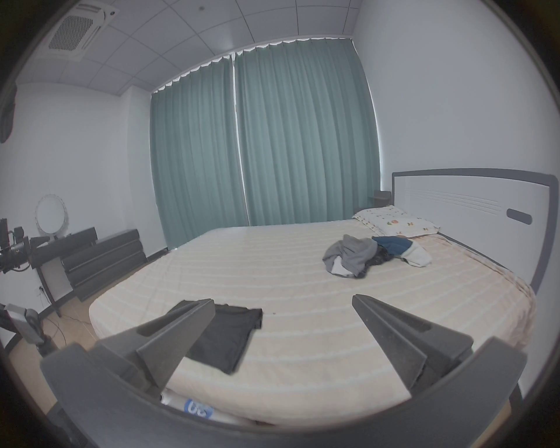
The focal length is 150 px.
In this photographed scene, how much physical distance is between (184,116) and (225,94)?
2.377ft

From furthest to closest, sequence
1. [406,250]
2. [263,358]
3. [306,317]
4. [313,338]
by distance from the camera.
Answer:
[406,250], [306,317], [313,338], [263,358]

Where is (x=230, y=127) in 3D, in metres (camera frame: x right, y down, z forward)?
(-0.625, -1.236, 1.681)

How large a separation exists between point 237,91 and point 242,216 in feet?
5.505

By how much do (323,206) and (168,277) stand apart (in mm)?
1668

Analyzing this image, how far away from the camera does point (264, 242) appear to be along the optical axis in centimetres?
112.1

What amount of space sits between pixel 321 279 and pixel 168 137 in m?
2.769

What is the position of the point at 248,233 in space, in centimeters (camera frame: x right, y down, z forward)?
(-29.2, 8.4, 141.7)

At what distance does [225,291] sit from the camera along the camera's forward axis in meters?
0.571

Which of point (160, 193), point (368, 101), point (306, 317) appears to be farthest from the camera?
point (160, 193)

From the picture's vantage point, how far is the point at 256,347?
0.324 metres

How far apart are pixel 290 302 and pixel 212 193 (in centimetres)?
187.0

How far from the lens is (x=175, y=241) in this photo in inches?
88.75

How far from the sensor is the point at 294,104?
1.505m

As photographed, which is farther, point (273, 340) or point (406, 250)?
point (406, 250)

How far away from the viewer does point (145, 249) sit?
6.134 feet

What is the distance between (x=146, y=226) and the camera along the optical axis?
1920 millimetres

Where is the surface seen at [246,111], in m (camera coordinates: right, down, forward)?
(-0.415, -1.408, 1.598)

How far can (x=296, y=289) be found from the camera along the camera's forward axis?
1.808ft

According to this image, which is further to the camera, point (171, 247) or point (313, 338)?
point (171, 247)

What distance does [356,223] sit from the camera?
133.0 cm

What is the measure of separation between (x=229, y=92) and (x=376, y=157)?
204.9 centimetres
